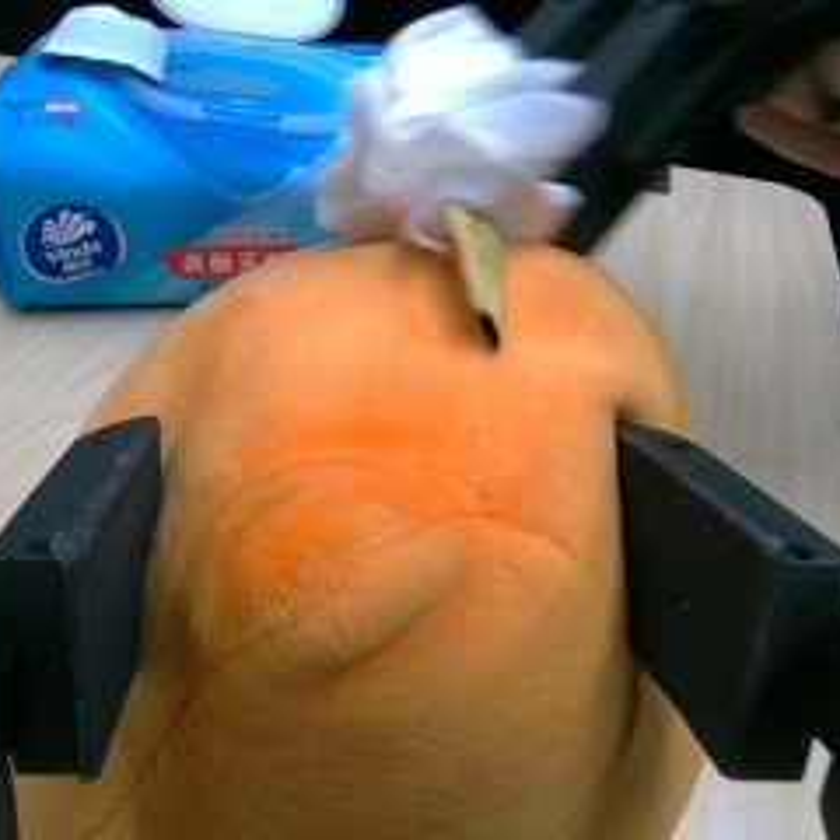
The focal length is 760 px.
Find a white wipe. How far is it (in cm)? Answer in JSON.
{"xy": [467, 127], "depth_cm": 9.8}
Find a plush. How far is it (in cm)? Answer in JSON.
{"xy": [390, 691], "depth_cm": 7.4}
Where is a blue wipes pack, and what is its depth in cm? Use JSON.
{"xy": [148, 145], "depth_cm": 25.6}
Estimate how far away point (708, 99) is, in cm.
11.1
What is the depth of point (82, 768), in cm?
7.2
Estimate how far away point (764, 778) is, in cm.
7.2
